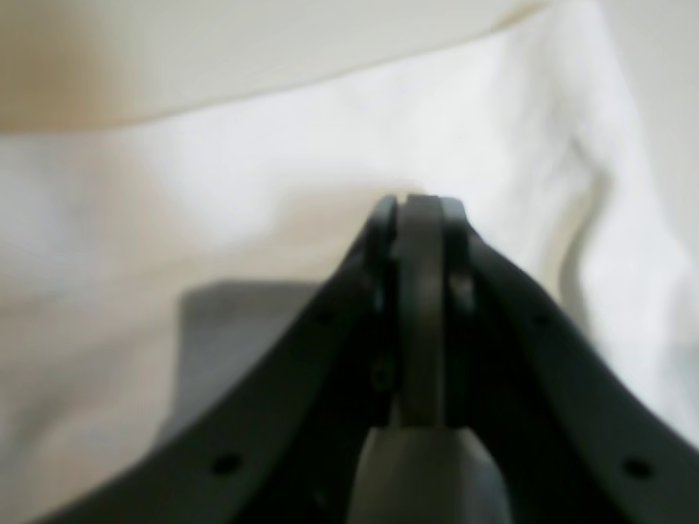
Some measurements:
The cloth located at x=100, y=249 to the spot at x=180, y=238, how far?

1.7 cm

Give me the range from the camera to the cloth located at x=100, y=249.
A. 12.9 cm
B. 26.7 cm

A

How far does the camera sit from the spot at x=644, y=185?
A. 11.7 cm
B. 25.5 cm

A

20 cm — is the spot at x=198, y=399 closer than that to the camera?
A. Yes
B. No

A

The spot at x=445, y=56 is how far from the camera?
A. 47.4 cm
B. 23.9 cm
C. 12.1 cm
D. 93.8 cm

C

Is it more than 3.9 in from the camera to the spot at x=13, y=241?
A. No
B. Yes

B

